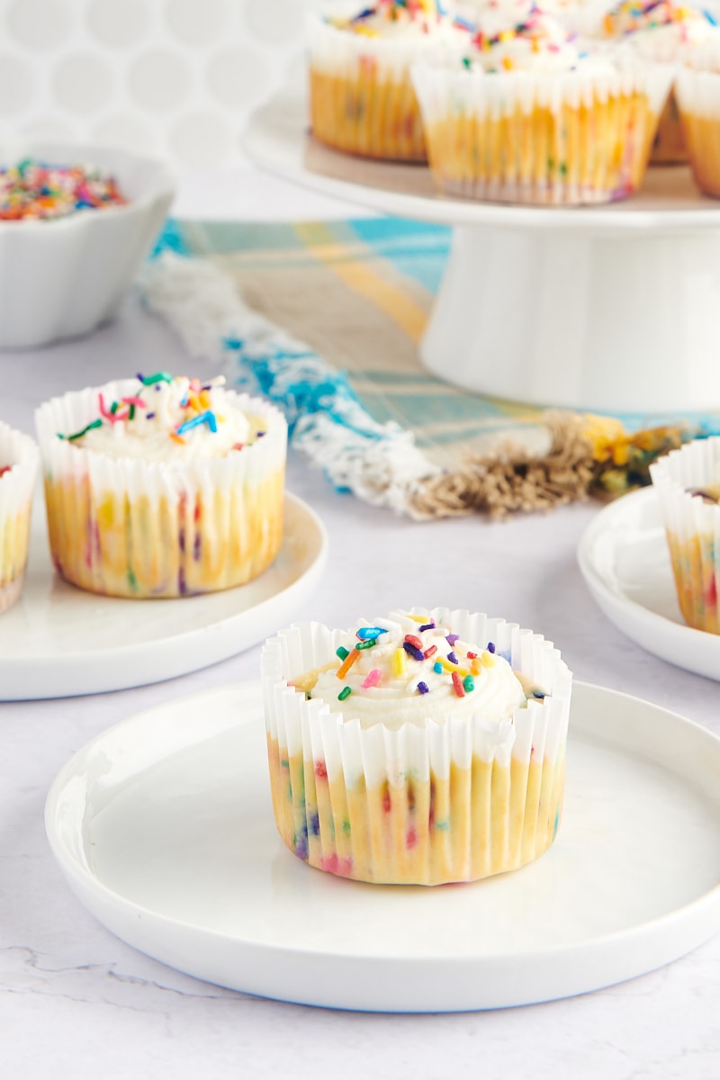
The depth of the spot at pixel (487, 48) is 77.3 cm.
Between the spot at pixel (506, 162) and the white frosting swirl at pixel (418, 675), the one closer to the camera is the white frosting swirl at pixel (418, 675).
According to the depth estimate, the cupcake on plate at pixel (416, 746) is 50.8 cm from the camera.
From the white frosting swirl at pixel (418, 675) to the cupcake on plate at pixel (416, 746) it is 1.9 cm.
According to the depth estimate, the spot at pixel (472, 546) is 70.7 cm from the camera.
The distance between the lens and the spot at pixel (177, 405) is 65.5 cm.
